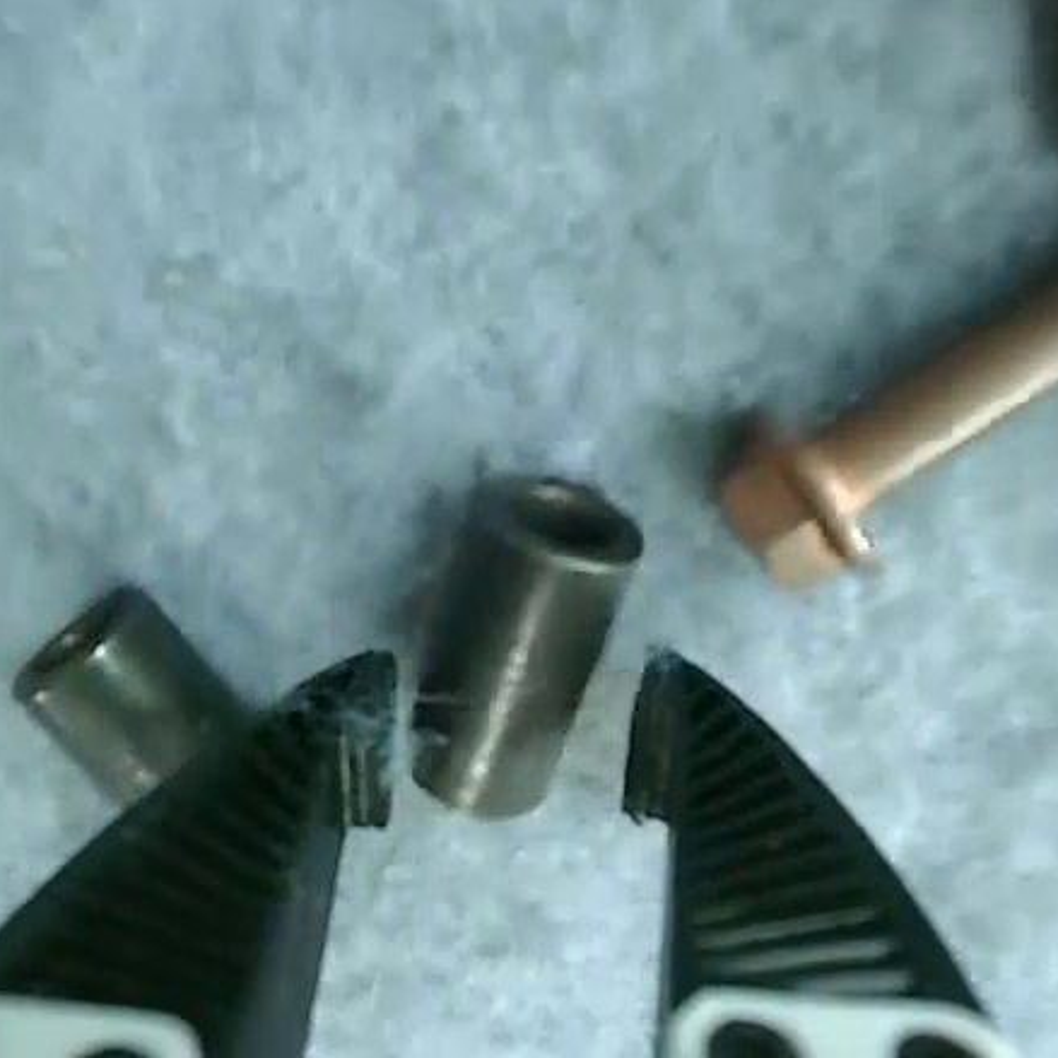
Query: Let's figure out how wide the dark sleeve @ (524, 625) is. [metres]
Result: 0.018 metres
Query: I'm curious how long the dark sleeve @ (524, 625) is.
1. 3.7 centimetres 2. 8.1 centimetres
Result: 1. 3.7 centimetres
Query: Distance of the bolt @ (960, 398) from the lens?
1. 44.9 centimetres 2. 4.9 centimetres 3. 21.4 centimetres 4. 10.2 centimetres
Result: 4. 10.2 centimetres
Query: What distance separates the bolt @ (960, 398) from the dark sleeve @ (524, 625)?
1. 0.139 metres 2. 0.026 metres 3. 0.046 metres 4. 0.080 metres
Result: 3. 0.046 metres
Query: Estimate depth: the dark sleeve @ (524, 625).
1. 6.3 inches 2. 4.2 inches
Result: 2. 4.2 inches
